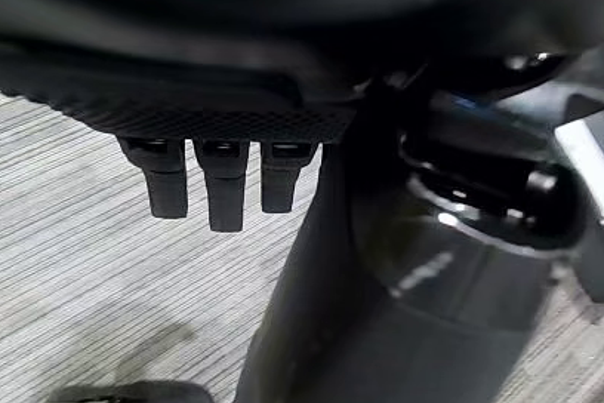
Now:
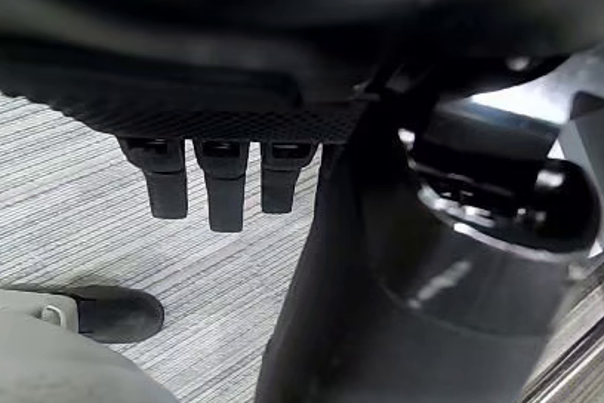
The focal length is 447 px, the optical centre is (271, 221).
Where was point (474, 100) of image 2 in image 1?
moved
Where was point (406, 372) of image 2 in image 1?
on the gripper
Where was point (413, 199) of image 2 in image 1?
on the gripper
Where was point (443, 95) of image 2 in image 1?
on the gripper
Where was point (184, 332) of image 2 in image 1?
out of view
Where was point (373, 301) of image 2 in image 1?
on the gripper
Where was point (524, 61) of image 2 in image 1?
on the gripper
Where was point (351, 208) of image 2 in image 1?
on the gripper
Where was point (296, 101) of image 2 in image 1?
on the gripper
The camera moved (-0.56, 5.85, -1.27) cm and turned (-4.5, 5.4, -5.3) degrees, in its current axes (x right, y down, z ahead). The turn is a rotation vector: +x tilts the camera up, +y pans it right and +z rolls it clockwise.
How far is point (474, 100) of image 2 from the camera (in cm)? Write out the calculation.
Match in image 1: it moved, so can't triangulate
Depth by eye ≈ 6.1 cm
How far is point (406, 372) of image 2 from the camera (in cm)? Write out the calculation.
Match in image 1: it moves with the camera, so can't triangulate
Depth by eye ≈ 6.7 cm
